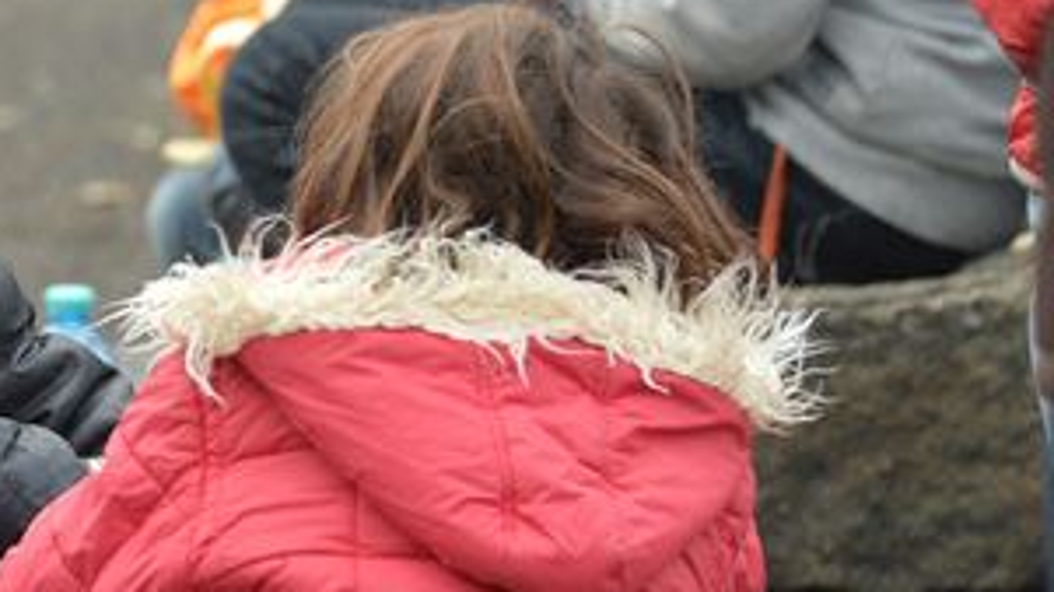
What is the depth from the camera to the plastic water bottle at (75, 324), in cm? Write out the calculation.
Edges: (79, 283), (103, 360)
Physical span across the line of sight ≈ 11.5 cm
Apparent span = √((103 - 79)² + (360 - 283)²) = 81 px
Focal length ≈ 7890 px
Distance = focal length × physical span / apparent span = 7890 × 11.5 / 81 = 1120.2 cm
